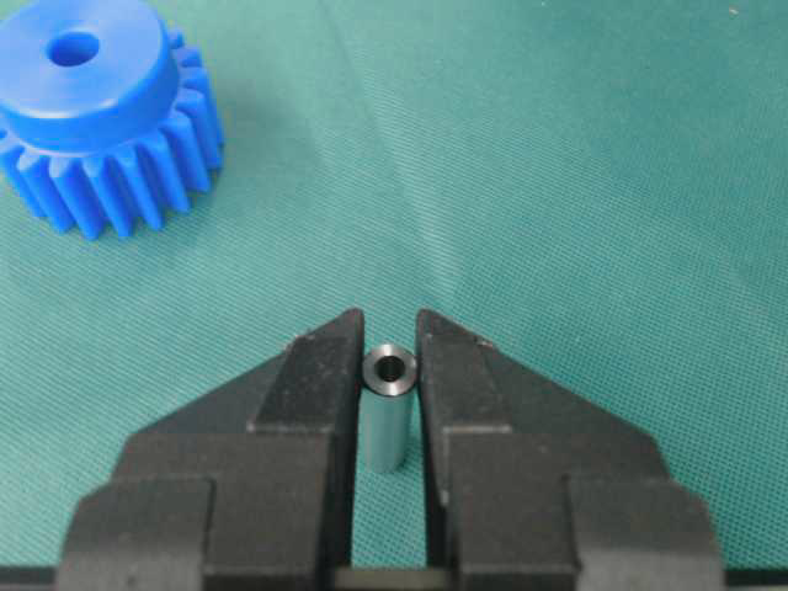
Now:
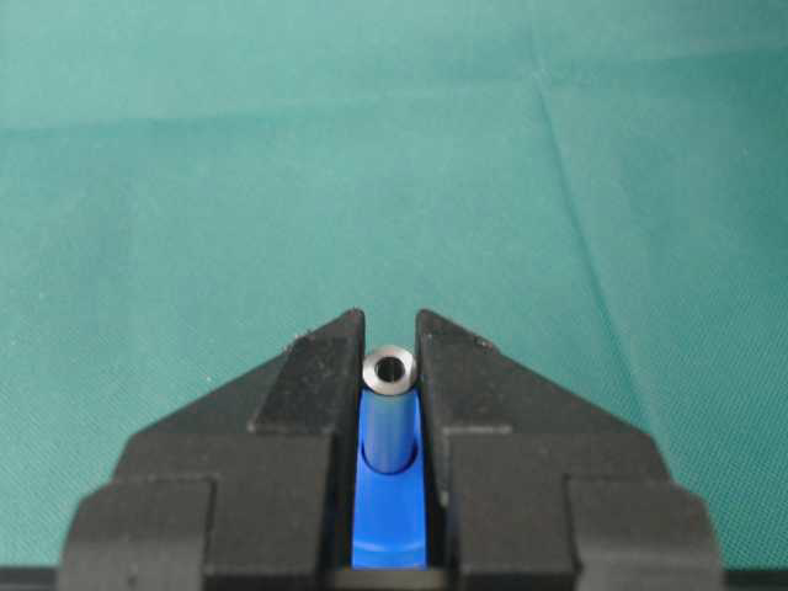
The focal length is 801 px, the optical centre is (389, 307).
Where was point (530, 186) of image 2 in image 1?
out of view
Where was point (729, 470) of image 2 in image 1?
[428, 92]
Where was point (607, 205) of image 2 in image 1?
out of view
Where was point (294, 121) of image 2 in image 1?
out of view
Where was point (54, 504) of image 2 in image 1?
out of view
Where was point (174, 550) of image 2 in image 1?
on the gripper
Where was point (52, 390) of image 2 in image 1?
out of view
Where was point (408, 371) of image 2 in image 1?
moved
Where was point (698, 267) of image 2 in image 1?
out of view
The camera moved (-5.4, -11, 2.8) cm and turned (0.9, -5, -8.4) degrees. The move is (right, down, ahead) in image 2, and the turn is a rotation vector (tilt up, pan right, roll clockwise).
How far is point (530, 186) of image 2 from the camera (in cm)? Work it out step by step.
Same point in image 1: out of view, so can't triangulate
Depth ≈ 28.9 cm
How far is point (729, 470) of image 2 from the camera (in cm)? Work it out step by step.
Same point in image 1: (428, 92)
Lens distortion: small
Corrected for the turn = (428, 92) rotated by (-0.9, 5, 8.4) degrees = (528, 117)
Disparity in y = 117 − 470 = -353 px
Pixels from centre = 117 − 307 = -190 px
Depth = (focal length × move down − pixels from centre × move ahead) ÷ disparity = (801 × (-11) − (-190) × 2.8) ÷ (-353) = (-8811 − (-532)) ÷ (-353) = -8279 ÷ (-353) = 23.5 cm
